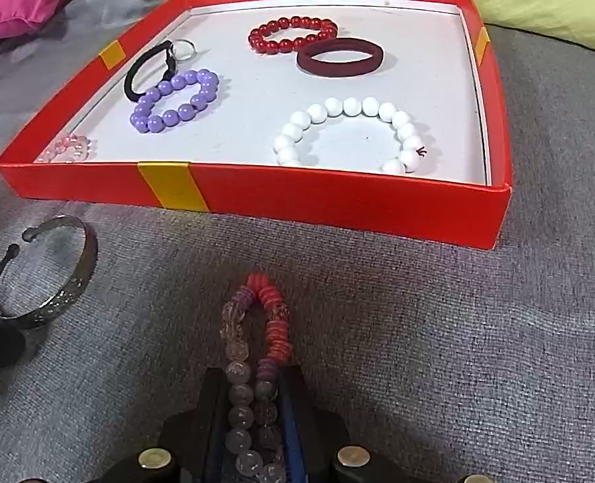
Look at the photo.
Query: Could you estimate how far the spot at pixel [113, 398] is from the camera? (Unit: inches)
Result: 4.8 inches
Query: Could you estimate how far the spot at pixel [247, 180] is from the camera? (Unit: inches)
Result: 5.9 inches
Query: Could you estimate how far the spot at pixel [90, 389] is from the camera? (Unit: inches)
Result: 4.9 inches
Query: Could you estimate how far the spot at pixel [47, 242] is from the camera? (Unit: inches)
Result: 7.0 inches
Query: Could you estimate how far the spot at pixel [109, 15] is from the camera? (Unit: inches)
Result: 18.2 inches
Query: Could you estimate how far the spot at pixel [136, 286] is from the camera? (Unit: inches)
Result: 6.0 inches
